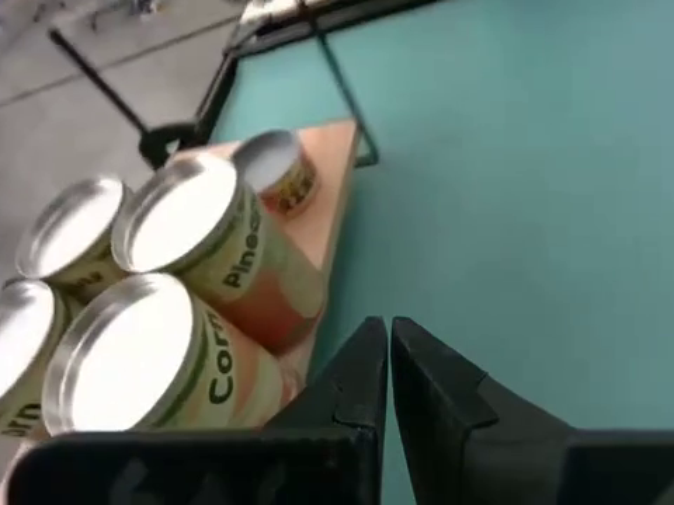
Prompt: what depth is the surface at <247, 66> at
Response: about 0.564 m

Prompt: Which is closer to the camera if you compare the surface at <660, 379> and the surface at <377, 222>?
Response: the surface at <660, 379>

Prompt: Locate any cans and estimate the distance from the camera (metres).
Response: <174, 267>, 0.190 m

